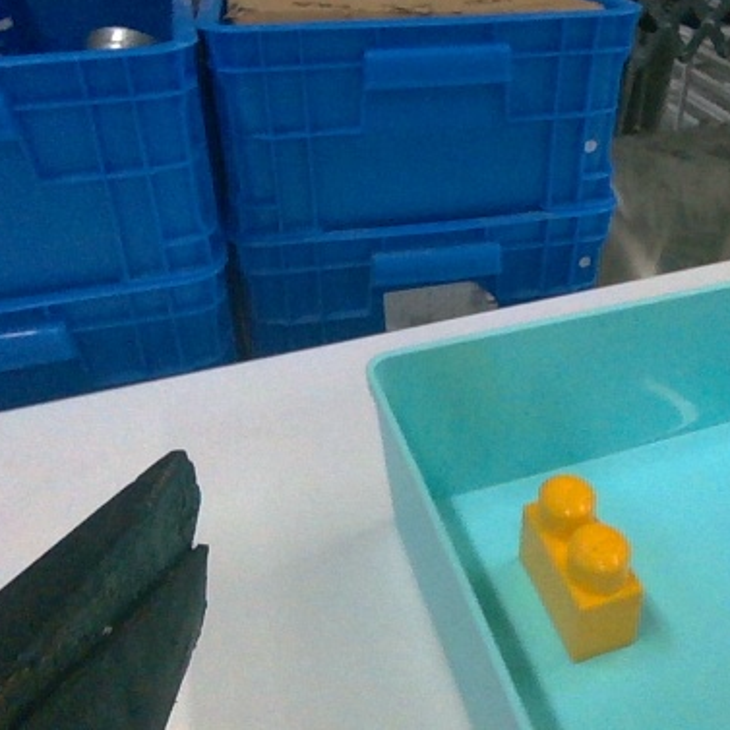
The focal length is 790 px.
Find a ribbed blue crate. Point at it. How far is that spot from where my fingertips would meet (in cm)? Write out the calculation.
Where the fingertips would meet: pixel (525, 463), depth ~ 10.0 cm
Ribbed blue crate: pixel (434, 119), depth ~ 57.7 cm
Ahead = object depth - fingertip depth = 57.7 - 10.0 = 47.7 cm
Right of the fingertips ~ -2.5 cm
Down from the fingertips ~ -14.6 cm
Straight-line distance = sqrt(ahead**2 + right**2 + down**2) = sqrt(47.7**2 + (-2.5)**2 + (-14.6)**2) = 49.9 cm
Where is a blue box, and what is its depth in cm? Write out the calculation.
Pixel: (314, 289)
Edge pixels: (246, 297), (598, 260)
Apparent size = sqrt((598 - 246)**2 + (297 - 260)**2) = 354 px
Real size ~ 29.9 cm
Distance = focal length * real size / apparent size = 790 * 29.9 / 354 = 66.7 cm
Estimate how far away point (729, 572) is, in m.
0.382
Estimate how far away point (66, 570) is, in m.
0.079
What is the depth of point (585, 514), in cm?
34.6
